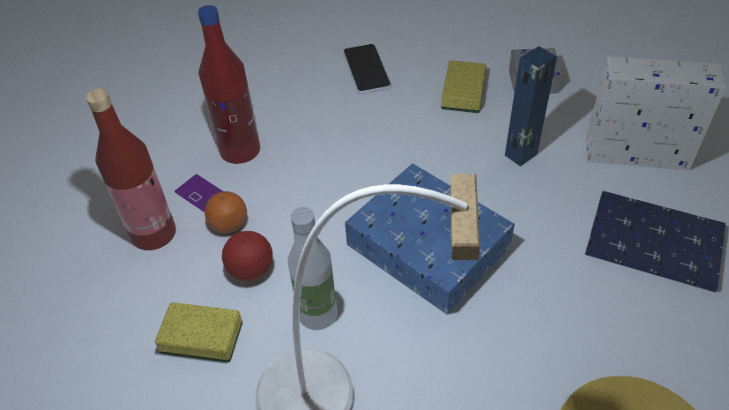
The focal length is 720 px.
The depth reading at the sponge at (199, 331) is 1.048 m.
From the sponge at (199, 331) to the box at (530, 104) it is 0.631 m.
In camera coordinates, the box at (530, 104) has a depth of 1.174 m.
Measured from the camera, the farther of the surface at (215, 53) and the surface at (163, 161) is the surface at (163, 161).
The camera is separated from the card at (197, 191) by 1.271 m.
